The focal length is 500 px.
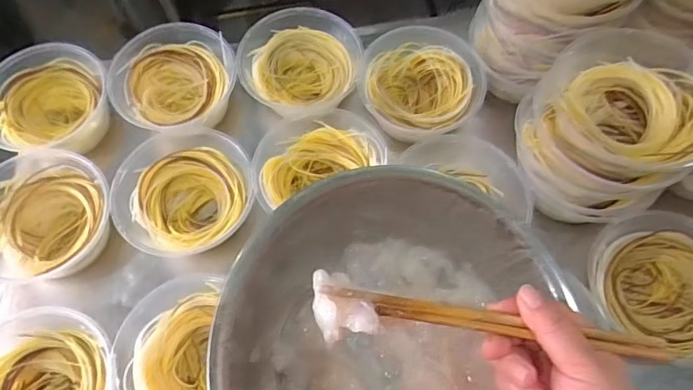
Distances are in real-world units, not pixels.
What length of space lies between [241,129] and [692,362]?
630mm

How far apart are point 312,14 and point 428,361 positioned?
0.486m

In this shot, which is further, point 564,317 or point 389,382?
point 389,382

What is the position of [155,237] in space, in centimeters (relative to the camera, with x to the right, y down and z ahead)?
(-23.2, 5.2, 61.0)

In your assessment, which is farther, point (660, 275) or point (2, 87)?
point (2, 87)

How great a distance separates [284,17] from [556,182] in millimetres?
418

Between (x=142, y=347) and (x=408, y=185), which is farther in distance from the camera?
(x=142, y=347)

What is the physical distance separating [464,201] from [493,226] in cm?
3.1

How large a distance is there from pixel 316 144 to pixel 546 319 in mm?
398

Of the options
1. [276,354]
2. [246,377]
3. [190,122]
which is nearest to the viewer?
[246,377]

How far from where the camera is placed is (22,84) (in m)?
0.690

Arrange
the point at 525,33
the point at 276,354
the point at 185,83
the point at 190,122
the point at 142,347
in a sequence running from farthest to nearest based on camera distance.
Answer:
the point at 185,83 → the point at 190,122 → the point at 525,33 → the point at 142,347 → the point at 276,354

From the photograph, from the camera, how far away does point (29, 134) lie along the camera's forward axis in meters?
0.688

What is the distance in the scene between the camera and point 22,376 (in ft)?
1.786

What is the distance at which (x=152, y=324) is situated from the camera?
55.1 centimetres

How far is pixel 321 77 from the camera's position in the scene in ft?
2.386

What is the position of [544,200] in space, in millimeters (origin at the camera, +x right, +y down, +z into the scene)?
(236, 6, 597)

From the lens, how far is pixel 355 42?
695 mm

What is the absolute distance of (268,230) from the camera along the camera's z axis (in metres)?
0.345

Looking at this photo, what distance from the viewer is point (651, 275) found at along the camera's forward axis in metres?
0.580

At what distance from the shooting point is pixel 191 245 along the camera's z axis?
601 mm

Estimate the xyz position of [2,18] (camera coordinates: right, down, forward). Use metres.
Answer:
(-0.933, -0.477, 1.359)

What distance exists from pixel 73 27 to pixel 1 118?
0.998m
